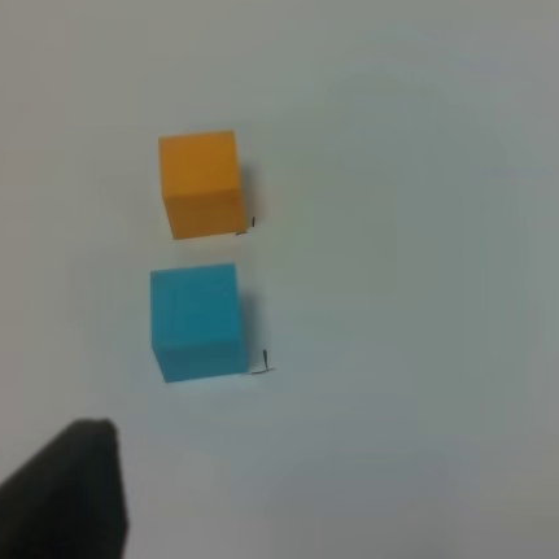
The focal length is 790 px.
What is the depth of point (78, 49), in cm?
51.7
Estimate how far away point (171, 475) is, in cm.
35.9
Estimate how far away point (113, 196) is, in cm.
45.0
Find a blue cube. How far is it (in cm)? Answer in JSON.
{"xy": [196, 321], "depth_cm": 35.9}
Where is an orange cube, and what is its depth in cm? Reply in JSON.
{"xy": [199, 184], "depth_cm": 40.3}
